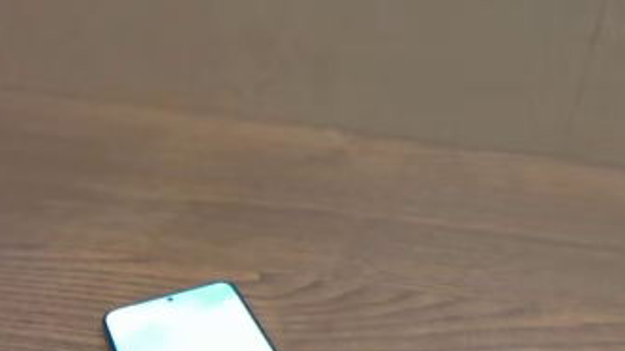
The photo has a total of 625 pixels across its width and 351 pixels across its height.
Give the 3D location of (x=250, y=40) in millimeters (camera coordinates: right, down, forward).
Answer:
(-56, -128, 611)

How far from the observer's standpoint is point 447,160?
1.900ft

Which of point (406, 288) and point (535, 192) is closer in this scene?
point (406, 288)

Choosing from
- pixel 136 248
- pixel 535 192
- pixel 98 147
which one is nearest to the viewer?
pixel 136 248

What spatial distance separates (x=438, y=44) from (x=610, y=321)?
0.313m

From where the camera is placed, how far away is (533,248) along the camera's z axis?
1.465ft

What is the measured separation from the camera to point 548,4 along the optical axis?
547 mm

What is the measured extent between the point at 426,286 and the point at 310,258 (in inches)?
3.27

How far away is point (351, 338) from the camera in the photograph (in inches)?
13.91

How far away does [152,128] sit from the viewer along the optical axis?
60.8 cm

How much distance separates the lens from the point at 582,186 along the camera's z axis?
54.4 centimetres

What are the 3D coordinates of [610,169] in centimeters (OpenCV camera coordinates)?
(30.1, -0.7, 58.2)

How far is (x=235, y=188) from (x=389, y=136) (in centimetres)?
18.7

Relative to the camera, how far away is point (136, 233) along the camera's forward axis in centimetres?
44.6

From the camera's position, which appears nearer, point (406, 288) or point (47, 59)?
point (406, 288)

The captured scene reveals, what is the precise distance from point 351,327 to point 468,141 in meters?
0.313

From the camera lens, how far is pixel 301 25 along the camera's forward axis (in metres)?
0.596

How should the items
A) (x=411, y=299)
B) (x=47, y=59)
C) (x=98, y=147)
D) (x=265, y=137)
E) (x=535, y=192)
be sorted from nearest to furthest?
(x=411, y=299) → (x=535, y=192) → (x=98, y=147) → (x=265, y=137) → (x=47, y=59)

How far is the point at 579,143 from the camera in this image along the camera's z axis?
0.595 metres

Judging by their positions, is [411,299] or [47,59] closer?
[411,299]

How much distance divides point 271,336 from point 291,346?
0.014 m

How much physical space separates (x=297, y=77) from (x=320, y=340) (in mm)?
329

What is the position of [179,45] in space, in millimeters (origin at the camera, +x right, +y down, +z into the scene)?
(-125, -124, 626)
